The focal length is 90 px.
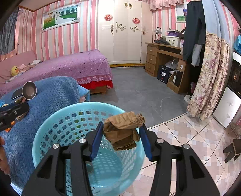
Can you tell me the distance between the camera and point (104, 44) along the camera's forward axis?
2.014 m

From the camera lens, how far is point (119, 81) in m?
1.630

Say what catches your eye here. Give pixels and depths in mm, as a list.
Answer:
- crumpled brown wad (125, 120): 103 mm

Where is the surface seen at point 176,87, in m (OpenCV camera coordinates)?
(0.915, -0.188, 1.318)

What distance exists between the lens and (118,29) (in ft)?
6.188

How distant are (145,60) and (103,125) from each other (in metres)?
2.818

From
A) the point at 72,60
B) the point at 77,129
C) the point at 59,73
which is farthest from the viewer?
the point at 72,60

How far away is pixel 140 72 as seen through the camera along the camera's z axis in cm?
211.4

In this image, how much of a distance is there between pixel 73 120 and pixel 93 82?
86.9 cm

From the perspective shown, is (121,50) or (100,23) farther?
(121,50)

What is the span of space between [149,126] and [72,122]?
2.346ft

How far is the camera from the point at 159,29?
1483 millimetres

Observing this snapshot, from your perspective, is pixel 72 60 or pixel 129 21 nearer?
pixel 72 60

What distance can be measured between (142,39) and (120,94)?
196.1 centimetres

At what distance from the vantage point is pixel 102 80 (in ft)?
3.522

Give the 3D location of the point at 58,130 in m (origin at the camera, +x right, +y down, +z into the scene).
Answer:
(-0.180, 0.090, 0.214)

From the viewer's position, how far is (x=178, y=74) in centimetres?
125.4

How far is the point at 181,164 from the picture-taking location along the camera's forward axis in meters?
0.048
